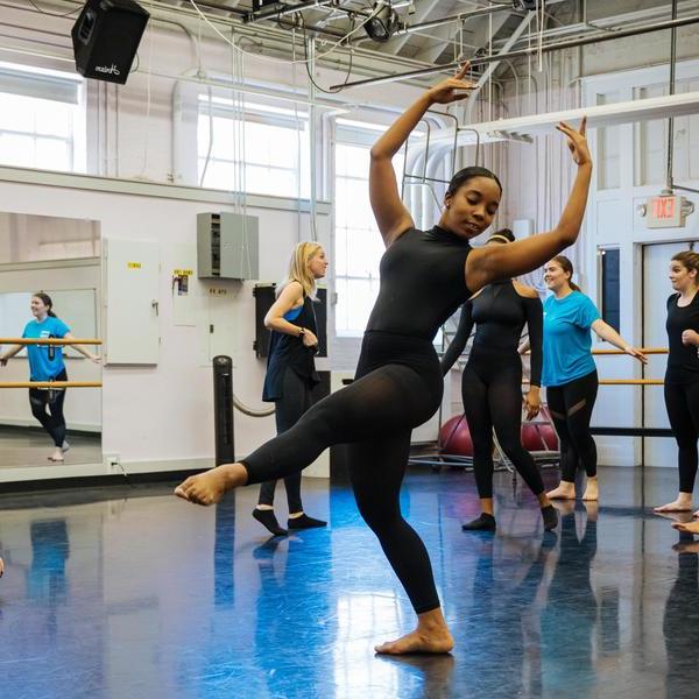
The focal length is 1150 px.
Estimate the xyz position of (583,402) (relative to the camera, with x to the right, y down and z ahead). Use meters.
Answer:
(1.45, 0.33, 7.14)

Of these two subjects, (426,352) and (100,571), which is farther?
(100,571)

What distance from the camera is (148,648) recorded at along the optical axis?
359cm

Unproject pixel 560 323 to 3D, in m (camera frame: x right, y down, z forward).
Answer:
(1.32, -0.16, 7.18)

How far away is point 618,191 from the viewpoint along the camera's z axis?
10.9 meters

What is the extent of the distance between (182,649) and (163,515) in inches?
136

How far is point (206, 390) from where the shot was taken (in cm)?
959

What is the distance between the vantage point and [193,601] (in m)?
4.30

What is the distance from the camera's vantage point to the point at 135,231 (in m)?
9.13

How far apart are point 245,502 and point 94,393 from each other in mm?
1947

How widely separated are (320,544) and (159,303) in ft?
13.4

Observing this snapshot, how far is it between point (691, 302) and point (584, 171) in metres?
3.60

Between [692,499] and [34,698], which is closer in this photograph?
[34,698]

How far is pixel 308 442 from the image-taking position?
3033 millimetres

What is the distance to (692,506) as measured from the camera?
7.27 meters

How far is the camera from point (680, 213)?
9.48 m

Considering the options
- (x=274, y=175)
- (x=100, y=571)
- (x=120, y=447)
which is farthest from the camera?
(x=274, y=175)

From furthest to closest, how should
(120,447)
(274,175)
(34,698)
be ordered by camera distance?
(274,175) > (120,447) > (34,698)

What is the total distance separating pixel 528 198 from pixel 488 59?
353cm

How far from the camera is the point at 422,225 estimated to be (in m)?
11.9

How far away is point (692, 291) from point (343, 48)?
18.0 ft

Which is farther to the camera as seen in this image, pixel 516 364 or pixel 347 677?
pixel 516 364

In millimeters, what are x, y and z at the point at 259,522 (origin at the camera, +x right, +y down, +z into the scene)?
(-501, 961, 6406)
